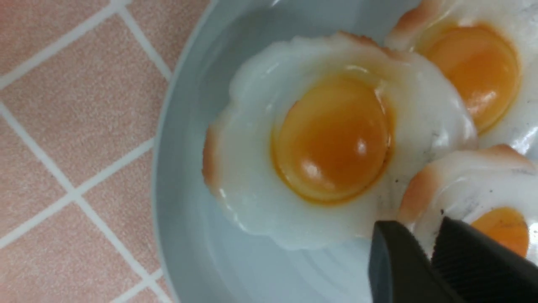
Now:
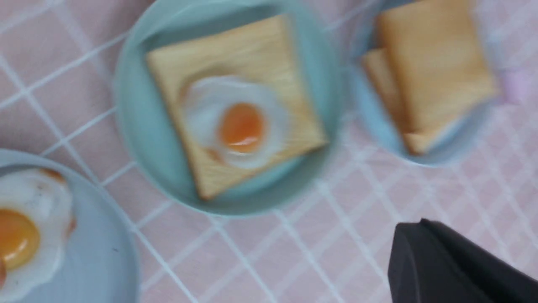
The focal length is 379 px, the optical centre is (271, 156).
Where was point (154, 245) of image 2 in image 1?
out of view
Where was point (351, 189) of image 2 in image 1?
out of view
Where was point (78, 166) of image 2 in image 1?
out of view
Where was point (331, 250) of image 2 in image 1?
out of view
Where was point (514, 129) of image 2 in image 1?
out of view
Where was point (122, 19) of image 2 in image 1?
out of view
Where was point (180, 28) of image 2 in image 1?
out of view
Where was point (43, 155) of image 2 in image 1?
out of view
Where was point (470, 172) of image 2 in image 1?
out of view
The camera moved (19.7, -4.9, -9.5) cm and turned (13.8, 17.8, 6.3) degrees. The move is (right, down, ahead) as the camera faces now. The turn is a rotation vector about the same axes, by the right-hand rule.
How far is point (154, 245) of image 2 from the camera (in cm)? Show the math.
Same point in image 1: out of view, so can't triangulate
Estimated depth ≈ 31.1 cm
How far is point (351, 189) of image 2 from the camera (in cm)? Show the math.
Same point in image 1: out of view, so can't triangulate
Estimated depth ≈ 39.9 cm
